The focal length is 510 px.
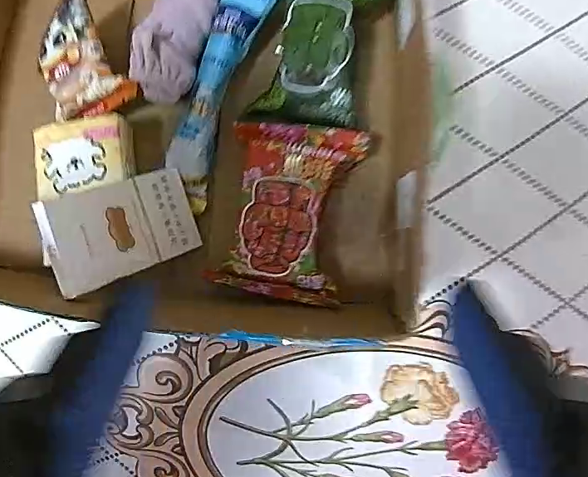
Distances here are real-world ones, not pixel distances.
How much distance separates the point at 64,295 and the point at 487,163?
0.280m

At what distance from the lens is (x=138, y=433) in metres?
0.345

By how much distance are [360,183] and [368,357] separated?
115 millimetres

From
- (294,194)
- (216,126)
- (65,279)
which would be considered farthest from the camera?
(216,126)

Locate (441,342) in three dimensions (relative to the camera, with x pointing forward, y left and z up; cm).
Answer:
(32.9, -9.7, -7.2)

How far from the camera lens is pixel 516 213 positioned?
32.8 centimetres

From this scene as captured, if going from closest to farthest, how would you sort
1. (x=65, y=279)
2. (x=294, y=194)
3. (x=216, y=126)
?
(x=65, y=279) < (x=294, y=194) < (x=216, y=126)

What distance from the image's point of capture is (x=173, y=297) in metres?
0.328

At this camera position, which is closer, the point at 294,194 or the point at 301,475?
the point at 294,194

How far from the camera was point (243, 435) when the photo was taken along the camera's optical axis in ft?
1.108

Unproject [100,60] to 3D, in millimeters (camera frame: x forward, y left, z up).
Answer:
(314, 133, 117)

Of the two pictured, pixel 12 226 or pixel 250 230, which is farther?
pixel 12 226

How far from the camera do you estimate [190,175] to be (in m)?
0.330

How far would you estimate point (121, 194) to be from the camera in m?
0.293

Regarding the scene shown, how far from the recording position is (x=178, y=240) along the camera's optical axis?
321mm

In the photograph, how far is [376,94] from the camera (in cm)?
33.2

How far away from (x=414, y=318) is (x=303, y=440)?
0.519ft

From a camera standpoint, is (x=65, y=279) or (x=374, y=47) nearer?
(x=65, y=279)

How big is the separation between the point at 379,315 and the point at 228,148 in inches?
6.00

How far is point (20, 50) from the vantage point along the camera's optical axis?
0.362 metres

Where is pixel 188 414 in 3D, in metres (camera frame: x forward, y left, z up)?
(0.342, 0.073, -0.126)

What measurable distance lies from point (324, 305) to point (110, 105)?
0.193m

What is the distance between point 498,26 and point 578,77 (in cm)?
7.3
